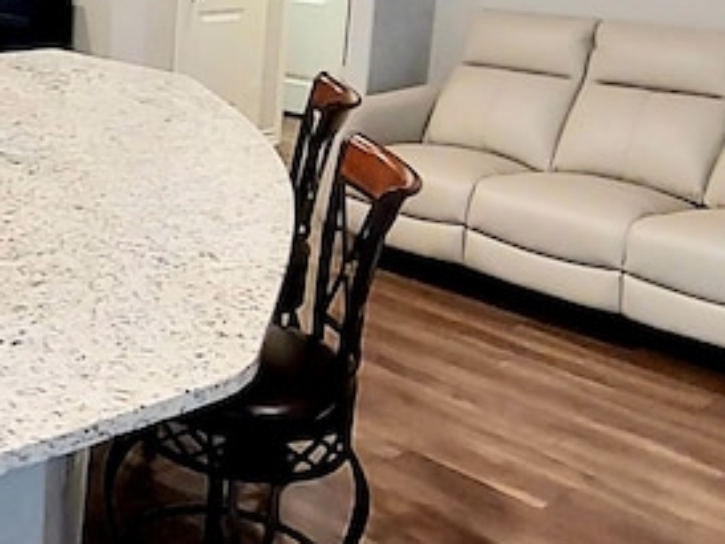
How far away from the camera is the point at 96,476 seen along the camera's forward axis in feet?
9.41

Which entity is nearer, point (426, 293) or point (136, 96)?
point (136, 96)

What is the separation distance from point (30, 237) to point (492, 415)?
1.77 m

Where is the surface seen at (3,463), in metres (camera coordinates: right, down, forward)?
(-0.34, 0.18, 1.16)

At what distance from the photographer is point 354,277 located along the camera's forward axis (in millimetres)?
1970

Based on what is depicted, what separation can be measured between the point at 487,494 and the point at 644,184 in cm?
165

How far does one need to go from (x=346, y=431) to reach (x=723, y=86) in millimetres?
2501

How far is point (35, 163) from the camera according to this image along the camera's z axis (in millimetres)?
2288

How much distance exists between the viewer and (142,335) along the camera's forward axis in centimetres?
145

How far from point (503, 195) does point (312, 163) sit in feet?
4.68

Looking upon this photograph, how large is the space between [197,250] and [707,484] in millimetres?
1728

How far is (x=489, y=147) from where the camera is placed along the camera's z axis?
4.47m

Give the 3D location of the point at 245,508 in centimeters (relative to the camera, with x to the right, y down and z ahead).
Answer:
(-26, 54, 274)

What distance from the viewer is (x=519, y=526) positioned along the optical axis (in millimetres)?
2706

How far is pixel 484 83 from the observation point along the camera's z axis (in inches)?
180

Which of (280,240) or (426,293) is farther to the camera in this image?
(426,293)

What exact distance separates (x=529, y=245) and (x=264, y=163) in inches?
66.7

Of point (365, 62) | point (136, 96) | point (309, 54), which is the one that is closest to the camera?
point (136, 96)

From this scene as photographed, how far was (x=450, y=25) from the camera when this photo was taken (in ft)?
16.9

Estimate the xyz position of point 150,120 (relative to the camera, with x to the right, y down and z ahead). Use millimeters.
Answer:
(-505, -368, 2753)

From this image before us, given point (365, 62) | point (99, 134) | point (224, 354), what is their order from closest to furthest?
point (224, 354)
point (99, 134)
point (365, 62)

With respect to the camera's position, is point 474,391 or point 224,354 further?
point 474,391

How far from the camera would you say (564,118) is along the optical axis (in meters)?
4.35
